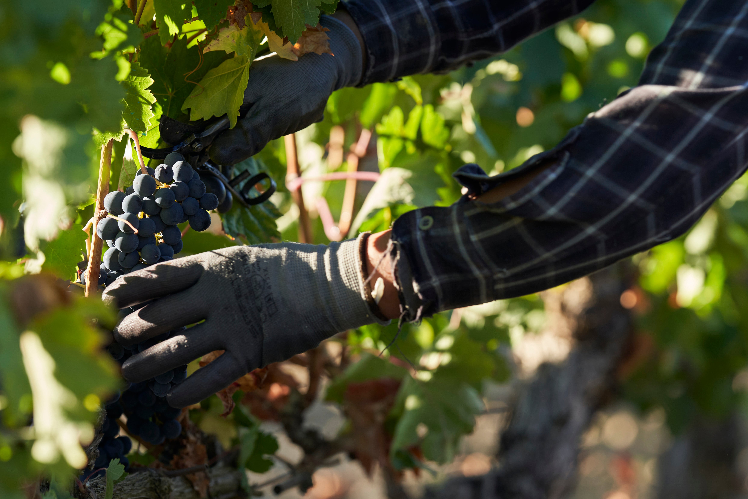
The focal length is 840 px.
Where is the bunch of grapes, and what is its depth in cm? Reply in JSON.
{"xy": [149, 393], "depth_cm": 77.6}
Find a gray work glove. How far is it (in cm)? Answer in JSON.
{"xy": [238, 310], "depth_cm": 73.8}
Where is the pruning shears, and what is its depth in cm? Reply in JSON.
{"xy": [203, 162], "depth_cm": 74.5}
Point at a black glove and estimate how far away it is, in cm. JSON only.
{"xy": [289, 93], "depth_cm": 76.7}
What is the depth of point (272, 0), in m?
0.718
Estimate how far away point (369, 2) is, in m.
0.887
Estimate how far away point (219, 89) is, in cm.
73.4
